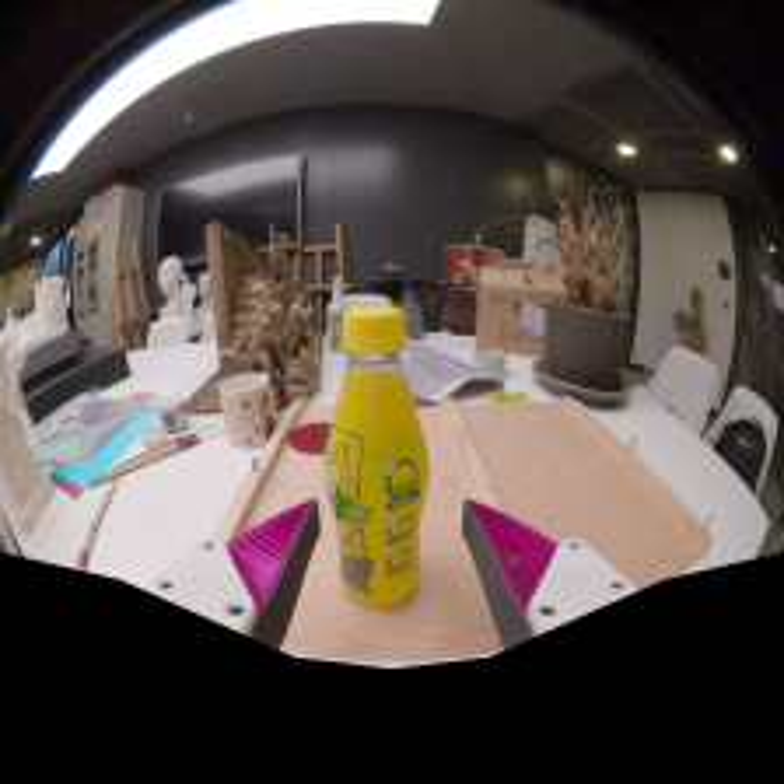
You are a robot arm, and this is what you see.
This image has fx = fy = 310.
The physical width of the yellow bottle at pixel (376, 470) comes out to 5.3 centimeters.
From the lens, the yellow bottle at pixel (376, 470) is about 15.3 centimeters away.
